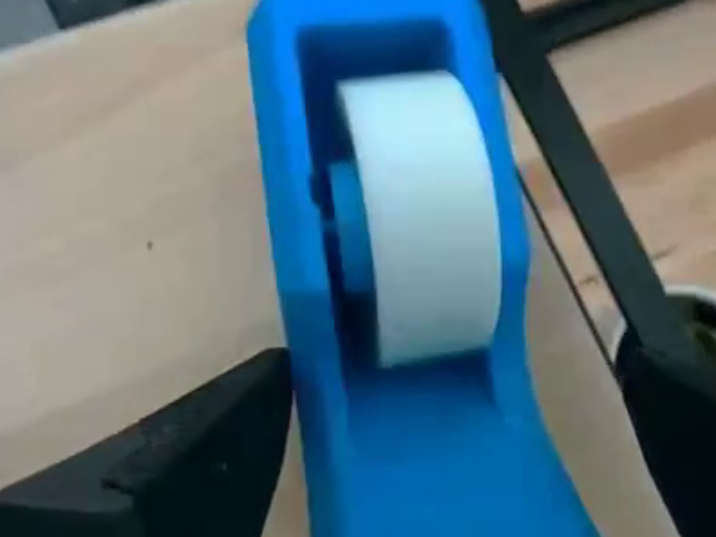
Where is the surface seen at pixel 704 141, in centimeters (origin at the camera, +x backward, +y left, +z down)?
(-31.8, -19.9, -7.3)

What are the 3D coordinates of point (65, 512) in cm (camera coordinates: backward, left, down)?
(-4.9, 2.3, 2.0)

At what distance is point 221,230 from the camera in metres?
0.153

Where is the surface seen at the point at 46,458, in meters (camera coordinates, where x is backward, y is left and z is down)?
(-0.139, 0.071, 0.043)

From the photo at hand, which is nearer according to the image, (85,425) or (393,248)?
(393,248)

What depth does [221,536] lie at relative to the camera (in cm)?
7.7

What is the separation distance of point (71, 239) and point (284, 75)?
8.2cm

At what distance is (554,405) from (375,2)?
106 millimetres

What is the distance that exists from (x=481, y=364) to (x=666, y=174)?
27.1 cm

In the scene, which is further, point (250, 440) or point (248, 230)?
point (248, 230)

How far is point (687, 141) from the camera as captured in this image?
0.318 m

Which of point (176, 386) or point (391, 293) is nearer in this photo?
point (391, 293)

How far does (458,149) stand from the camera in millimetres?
90

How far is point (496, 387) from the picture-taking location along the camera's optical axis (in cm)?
9.7

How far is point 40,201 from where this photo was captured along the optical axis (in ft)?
0.489

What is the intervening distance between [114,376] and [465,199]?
0.100 m

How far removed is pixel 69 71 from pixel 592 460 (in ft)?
0.541

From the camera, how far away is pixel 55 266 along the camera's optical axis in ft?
0.484

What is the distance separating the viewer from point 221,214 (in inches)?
6.04

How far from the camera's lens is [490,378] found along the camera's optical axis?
0.320 ft

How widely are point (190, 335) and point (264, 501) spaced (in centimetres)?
6.4
